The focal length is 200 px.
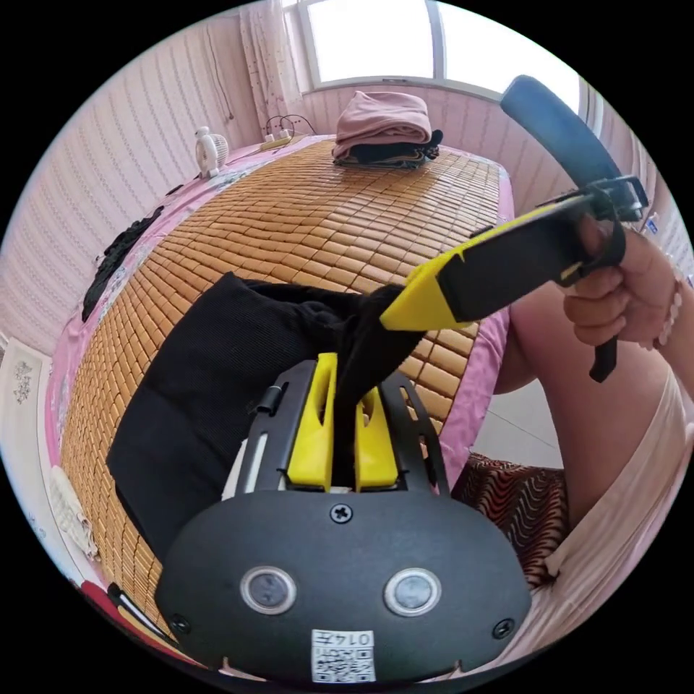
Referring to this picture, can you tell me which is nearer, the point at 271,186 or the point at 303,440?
the point at 303,440

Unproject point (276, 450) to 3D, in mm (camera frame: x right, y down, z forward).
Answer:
(-26, 35, 65)

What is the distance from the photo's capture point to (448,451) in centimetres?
19.2

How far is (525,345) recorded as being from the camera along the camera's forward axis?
0.820 ft

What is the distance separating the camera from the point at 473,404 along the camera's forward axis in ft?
0.704

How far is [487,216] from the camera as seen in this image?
1.115 feet

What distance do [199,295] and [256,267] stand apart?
0.129 m

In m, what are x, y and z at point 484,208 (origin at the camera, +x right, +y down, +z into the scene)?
(0.331, -0.355, 0.355)

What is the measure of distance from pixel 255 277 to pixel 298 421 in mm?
311

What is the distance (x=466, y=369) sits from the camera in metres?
0.215

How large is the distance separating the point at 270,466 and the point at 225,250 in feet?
1.540

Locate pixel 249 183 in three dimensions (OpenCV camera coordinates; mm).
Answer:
(-368, -629, 539)

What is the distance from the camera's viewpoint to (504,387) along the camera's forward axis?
355 mm

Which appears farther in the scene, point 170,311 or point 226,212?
point 226,212

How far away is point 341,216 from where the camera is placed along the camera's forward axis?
35.3 cm

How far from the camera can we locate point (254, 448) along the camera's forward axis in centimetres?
6.6

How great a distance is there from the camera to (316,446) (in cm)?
6.9

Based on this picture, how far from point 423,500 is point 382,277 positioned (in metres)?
0.274

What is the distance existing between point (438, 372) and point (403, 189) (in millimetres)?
459

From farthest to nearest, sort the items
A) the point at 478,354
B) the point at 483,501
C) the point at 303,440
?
1. the point at 483,501
2. the point at 478,354
3. the point at 303,440

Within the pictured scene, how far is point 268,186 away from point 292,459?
0.746m

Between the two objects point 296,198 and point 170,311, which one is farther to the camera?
point 296,198

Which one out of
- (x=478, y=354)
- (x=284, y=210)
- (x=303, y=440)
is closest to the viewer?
(x=303, y=440)
